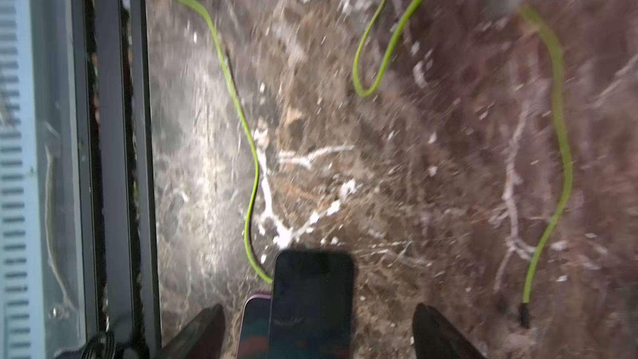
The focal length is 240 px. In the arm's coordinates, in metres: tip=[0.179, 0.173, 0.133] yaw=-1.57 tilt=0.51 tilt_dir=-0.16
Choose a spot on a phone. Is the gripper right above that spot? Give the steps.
Phone: pixel (310, 326)
Going straight down, the gripper lands at: (304, 246)
Error right in the picture: about 0.006 m
Error up in the picture: about -0.066 m
Picture right, in the arm's axes = (cos(yaw), sin(yaw)) = (cos(-1.57), sin(-1.57)) = (0.001, -1.000)
Picture up, in the arm's axes = (-sin(yaw), cos(yaw)) = (1.000, 0.001)
Move = error right * picture right + error up * picture up = 0.006 * (0.001, -1.000) + (-0.066) * (1.000, 0.001) = (-0.066, -0.006) m
Target = tip + move = (0.179, 0.173) + (-0.066, -0.006) = (0.113, 0.167) m
Distance to move = sqrt((-0.066)^2 + (-0.006)^2) = 0.066 m
Lined up (within 0.02 m)? 0.066 >= 0.02, so no
